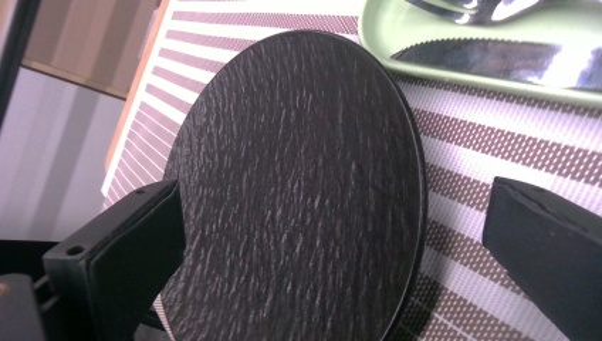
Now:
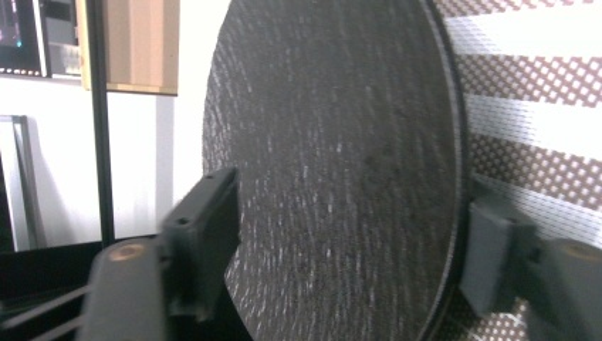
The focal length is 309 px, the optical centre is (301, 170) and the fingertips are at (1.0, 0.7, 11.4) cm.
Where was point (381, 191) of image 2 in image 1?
[350, 241]
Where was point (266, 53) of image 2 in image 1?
[261, 105]
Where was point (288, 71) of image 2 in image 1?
[280, 127]
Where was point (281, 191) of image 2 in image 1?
[248, 225]
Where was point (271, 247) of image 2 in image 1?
[225, 275]
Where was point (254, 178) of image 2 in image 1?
[219, 208]
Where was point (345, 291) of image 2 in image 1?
[302, 320]
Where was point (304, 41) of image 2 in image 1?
[302, 110]
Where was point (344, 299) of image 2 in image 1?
[299, 326]
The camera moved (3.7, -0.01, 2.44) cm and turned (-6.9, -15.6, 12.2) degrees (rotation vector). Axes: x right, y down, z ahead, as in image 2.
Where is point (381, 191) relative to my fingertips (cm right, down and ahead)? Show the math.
Match in image 1: (350, 241)
Lens distortion: small
With the camera's turn undone = (350, 241) rotated by (6.9, 15.6, -12.2) degrees = (452, 185)
Parallax in x = 452 - 381 = 71 px
Pixels from centre = 452 - 301 = 151 px
Depth = (focal length * move right - pixels from centre * move ahead) / parallax = (309 * 3.7 - 151 * 2.44) / 71 = (1143.3 - 368.44) / 71 = 774.86 / 71 = 10.9 cm
Right of the camera = (x - centre x) * depth / focal length = (381 - 301) * 10.9 / 309 = 2.8 cm
Down from the camera = (y - centre y) * depth / focal length = (191 - 170) * 10.9 / 309 = 0.7 cm
Offset = (right, down, depth) - fingertips = (2.8, 0.7, 10.9) - (1.0, 0.7, 11.4) = (1.8, 0.0, -0.5) cm
Is that point where the fingertips would close? yes
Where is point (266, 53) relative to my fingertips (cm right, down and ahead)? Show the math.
Match in image 1: (261, 105)
Lens distortion: small
With the camera's turn undone = (261, 105) rotated by (6.9, 15.6, -12.2) degrees = (328, 67)
Parallax in x = 328 - 266 = 62 px
Pixels from centre = 328 - 301 = 27 px
Depth = (focal length * move right - pixels from centre * move ahead) / parallax = (309 * 3.7 - 27 * 2.44) / 62 = (1143.3 - 65.88) / 62 = 1077.42 / 62 = 17.4 cm
Right of the camera = (x - centre x) * depth / focal length = (266 - 301) * 17.4 / 309 = -2.0 cm
Down from the camera = (y - centre y) * depth / focal length = (53 - 170) * 17.4 / 309 = -6.6 cm
Offset = (right, down, depth) - fingertips = (-2.0, -6.6, 17.4) - (1.0, 0.7, 11.4) = (-3.0, -7.3, 6.0) cm
Is that point where the fingertips would close? no
